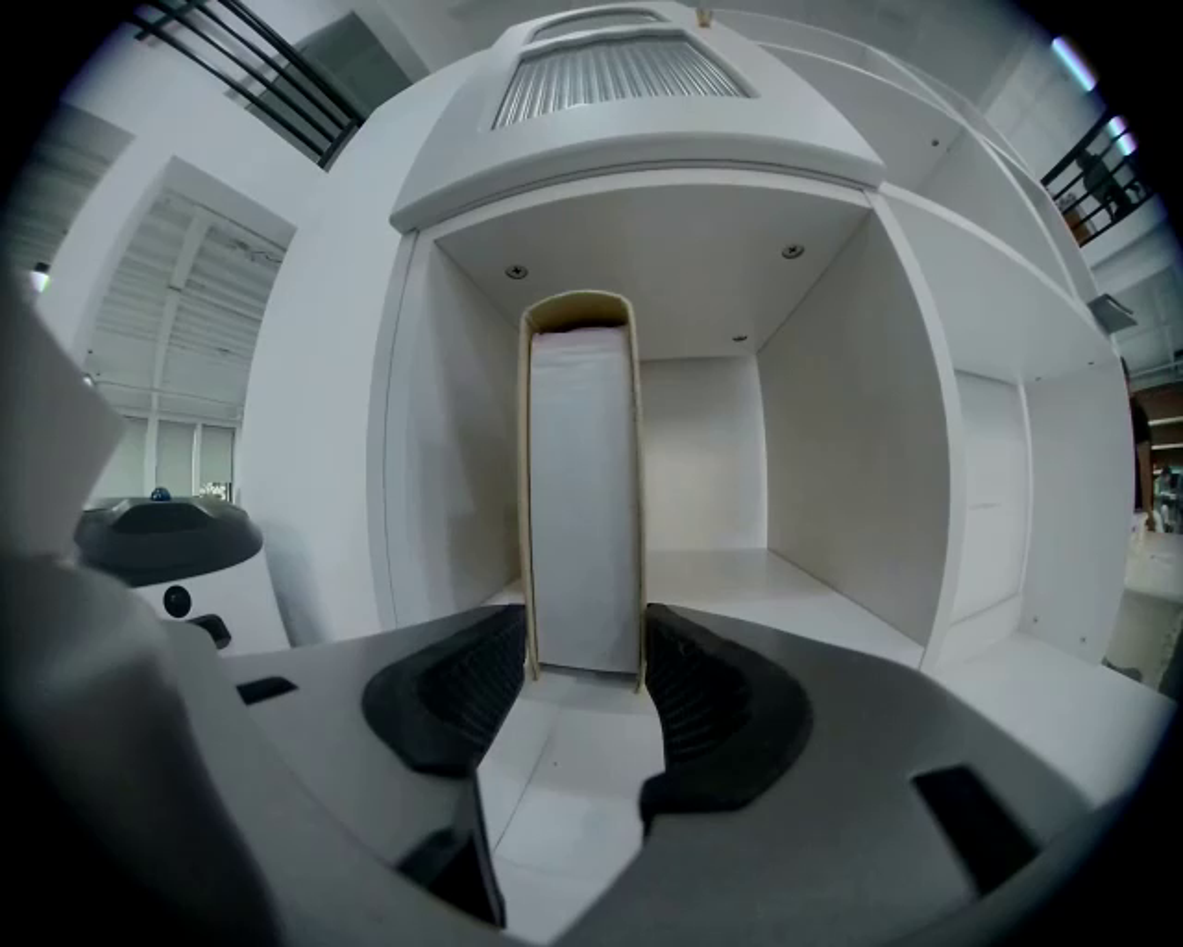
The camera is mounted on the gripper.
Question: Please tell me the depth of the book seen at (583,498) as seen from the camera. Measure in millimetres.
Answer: 100 millimetres.

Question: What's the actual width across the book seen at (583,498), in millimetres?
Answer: 46 millimetres, roughly.

